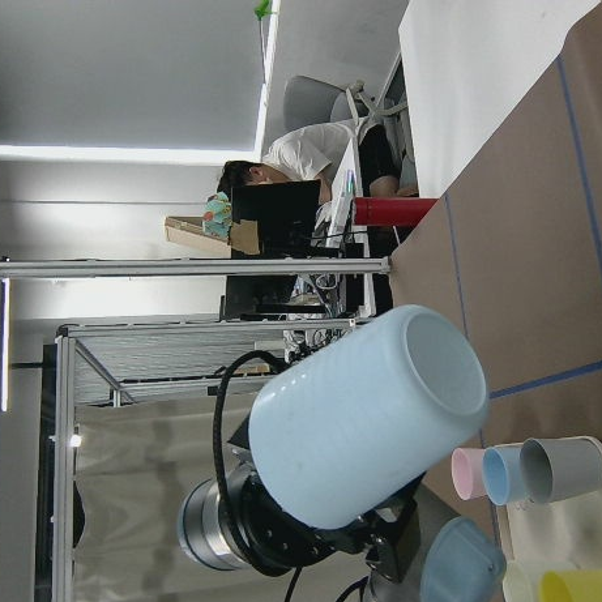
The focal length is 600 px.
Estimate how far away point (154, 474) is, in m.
1.82
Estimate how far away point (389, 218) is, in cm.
137.6
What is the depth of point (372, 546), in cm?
43.6
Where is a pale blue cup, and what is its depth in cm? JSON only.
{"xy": [500, 466], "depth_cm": 80.3}
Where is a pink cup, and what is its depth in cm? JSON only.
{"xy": [468, 479], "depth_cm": 90.1}
